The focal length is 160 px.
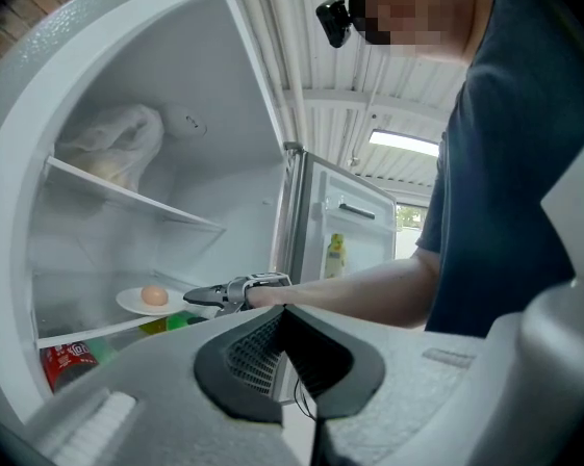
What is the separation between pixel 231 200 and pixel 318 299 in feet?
1.24

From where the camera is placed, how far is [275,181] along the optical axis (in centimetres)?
43.7

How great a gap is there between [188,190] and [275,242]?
1.167 ft

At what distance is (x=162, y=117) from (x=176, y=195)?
0.30 meters

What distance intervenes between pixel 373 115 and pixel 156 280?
238.6 cm

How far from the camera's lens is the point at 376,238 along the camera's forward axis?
0.54 metres

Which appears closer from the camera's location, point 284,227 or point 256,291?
point 256,291

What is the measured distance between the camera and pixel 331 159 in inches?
102.56

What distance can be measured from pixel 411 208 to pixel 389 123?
2.18 m

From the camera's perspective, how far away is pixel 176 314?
339mm

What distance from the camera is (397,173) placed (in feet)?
8.37

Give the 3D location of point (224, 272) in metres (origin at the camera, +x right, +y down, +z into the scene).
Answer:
(-0.190, 0.111, 0.416)

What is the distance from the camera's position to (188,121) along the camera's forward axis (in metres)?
0.26

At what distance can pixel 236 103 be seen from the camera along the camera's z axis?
0.24m

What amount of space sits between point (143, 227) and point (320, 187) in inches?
22.73

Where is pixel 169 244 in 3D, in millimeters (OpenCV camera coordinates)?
(-412, 42, 447)

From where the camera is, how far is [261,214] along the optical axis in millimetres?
427

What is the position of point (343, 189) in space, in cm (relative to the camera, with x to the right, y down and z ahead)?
(16.6, -14.0, 48.6)

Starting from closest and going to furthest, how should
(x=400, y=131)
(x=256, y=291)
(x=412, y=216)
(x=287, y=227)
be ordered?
(x=256, y=291) → (x=287, y=227) → (x=400, y=131) → (x=412, y=216)

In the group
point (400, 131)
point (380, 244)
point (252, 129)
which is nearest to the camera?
point (252, 129)

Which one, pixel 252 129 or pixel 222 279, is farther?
pixel 222 279

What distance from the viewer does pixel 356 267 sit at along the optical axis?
483mm

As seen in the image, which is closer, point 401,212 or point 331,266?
point 331,266
